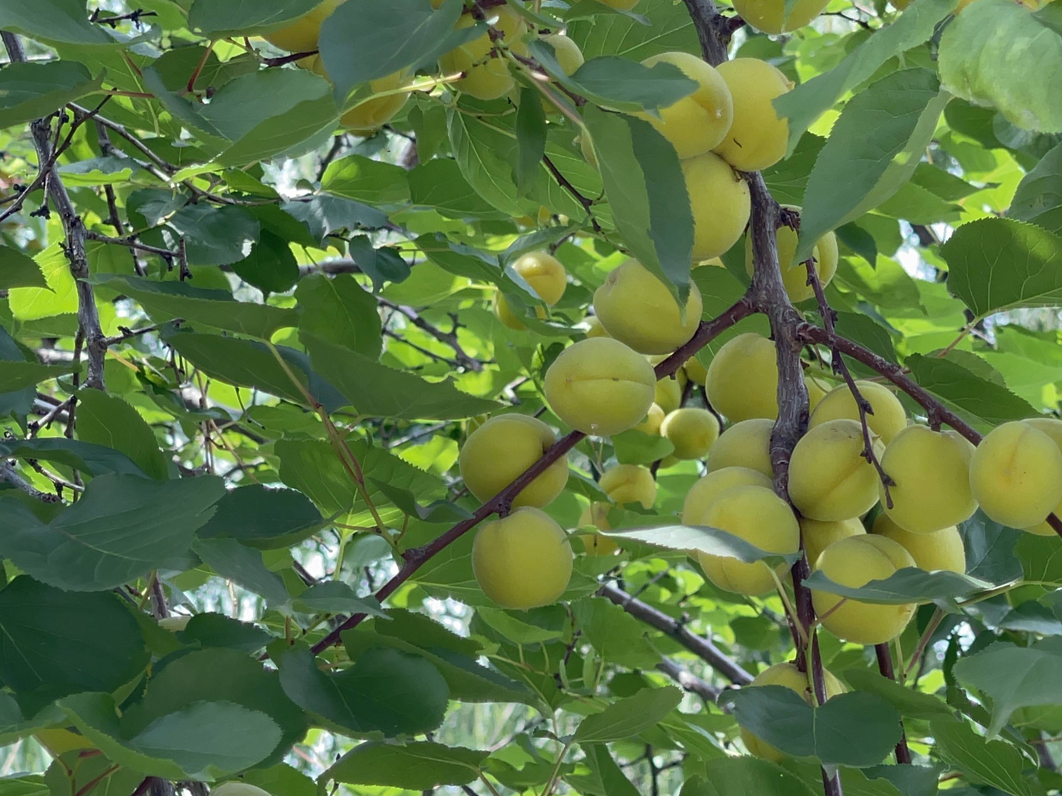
Operator: I'm wondering whether the yellow apricot at pixel (511, 459) is less wide than 4in. Return JSON.
Robot: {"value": true}
Operator: Distance, the yellow apricot at pixel (511, 459) to the small unripe fruit at pixel (644, 309)? (Unit: inches) Return JSON.
Robot: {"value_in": 3.0}
Operator: Depth to the small unripe fruit at pixel (644, 309), please. (Unit: inches) Return JSON.
Robot: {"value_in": 25.8}
Operator: Whats the length of the small unripe fruit at pixel (644, 309)
(Unit: inches) Return JSON.
Robot: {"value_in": 1.5}
Operator: Depth estimate for the yellow apricot at pixel (511, 459), please. (Unit: inches) Return JSON.
Robot: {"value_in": 26.0}
